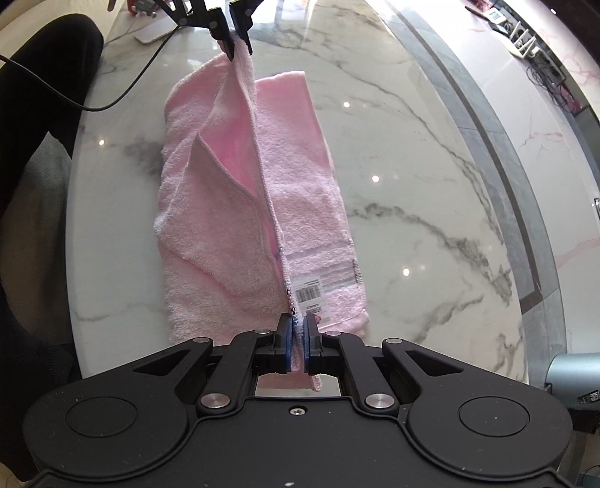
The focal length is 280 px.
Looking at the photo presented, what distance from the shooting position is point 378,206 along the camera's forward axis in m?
0.313

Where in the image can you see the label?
[309,291]

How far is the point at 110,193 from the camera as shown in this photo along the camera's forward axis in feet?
0.834

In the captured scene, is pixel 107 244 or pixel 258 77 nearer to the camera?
pixel 107 244

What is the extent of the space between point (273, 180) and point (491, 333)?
0.353 metres

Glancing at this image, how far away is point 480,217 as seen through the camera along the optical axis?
34.9 cm

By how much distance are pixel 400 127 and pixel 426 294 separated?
23.6 cm

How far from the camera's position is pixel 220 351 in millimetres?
82

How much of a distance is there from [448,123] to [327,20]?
304 mm

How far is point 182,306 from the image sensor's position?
0.192 metres

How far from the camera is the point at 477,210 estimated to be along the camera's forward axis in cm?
35.1

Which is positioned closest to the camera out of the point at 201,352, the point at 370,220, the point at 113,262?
the point at 201,352

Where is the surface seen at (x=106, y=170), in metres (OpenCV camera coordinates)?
(-0.230, -0.087, 0.260)

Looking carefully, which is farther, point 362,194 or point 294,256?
point 362,194

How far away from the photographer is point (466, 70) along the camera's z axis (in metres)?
1.182

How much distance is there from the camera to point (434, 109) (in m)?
0.384

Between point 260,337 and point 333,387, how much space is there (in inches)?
6.69

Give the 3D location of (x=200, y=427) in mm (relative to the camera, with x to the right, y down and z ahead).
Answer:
(-20, 37, 44)
